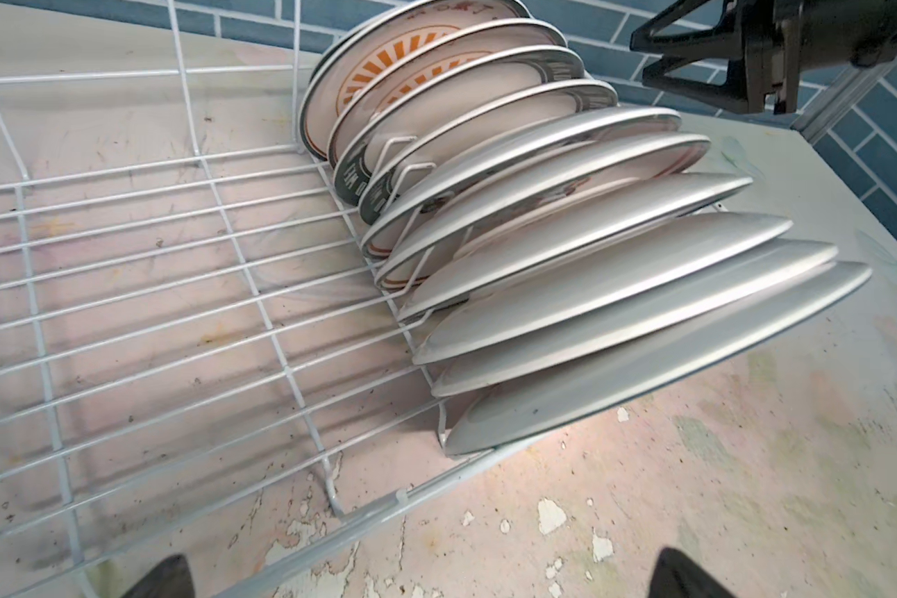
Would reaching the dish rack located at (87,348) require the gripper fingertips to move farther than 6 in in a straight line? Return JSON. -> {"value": true}
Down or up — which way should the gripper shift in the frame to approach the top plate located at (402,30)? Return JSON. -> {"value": "up"}
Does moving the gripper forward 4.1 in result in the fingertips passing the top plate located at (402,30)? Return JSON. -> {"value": false}
